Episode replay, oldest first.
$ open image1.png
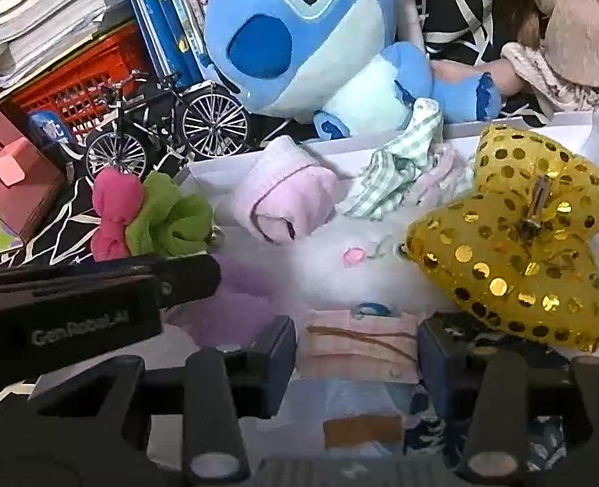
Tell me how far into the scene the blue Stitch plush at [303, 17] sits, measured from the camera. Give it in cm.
Roughly 26.5 cm.
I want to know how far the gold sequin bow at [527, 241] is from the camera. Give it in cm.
About 16.5 cm from the camera.
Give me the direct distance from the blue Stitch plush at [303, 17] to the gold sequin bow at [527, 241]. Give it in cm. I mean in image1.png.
Somewhere around 18.9 cm.
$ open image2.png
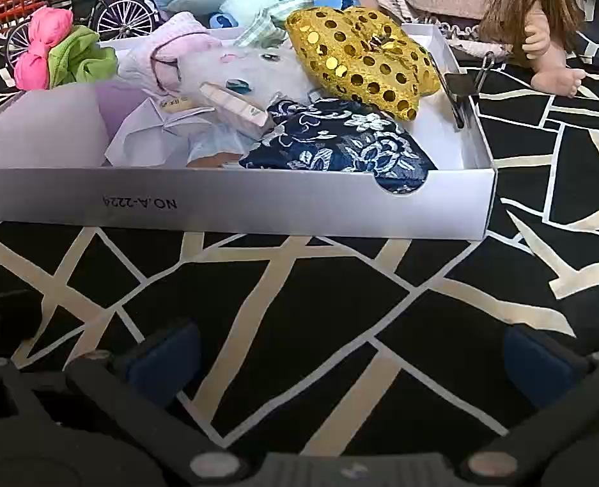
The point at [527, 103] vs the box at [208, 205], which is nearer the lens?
The box at [208, 205] is closest.
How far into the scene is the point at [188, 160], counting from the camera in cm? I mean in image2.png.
Roughly 23.9 cm.
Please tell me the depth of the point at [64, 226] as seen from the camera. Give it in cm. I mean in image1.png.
The camera is 45.8 cm from the point at [64, 226].
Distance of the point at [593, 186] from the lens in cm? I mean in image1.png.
About 18.4 cm.
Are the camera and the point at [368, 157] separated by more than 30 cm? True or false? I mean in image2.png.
false
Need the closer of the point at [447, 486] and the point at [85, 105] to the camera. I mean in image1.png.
Pretty sure it's the point at [447, 486].
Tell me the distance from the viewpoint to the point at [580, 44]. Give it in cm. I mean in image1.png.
24.7 cm, roughly.
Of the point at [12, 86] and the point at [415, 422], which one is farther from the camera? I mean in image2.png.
The point at [12, 86], I'd say.
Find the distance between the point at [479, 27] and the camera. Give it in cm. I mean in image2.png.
I'd say 34.8 cm.
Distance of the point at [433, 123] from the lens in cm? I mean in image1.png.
Close to 23.6 cm.
